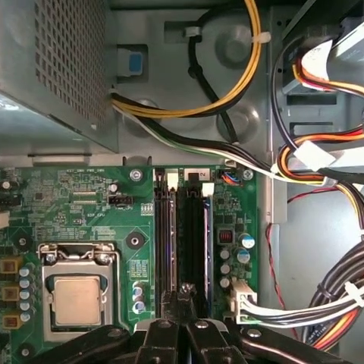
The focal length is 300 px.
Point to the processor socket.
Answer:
(77, 291)

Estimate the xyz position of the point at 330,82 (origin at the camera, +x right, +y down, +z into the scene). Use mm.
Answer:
(66, -44, 138)

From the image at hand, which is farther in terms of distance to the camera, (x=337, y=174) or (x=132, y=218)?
(x=132, y=218)

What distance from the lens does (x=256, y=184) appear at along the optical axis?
0.200m

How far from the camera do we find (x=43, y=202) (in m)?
0.192

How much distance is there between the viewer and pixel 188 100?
206 mm

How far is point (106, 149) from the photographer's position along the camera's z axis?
0.170m

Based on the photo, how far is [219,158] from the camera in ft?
0.656

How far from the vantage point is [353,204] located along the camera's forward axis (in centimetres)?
17.0

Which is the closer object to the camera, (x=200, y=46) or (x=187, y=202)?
(x=187, y=202)

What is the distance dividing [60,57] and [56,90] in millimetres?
13

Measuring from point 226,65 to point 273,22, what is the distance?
0.040 m

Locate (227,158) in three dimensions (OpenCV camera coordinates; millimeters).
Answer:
(29, -15, 196)

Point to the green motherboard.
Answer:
(69, 205)

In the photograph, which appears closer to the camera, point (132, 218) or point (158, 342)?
point (158, 342)

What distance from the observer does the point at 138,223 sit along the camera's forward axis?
195 mm

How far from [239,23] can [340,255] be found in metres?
0.176

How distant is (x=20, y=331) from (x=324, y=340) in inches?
7.20

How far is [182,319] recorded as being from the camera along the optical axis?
0.120 meters
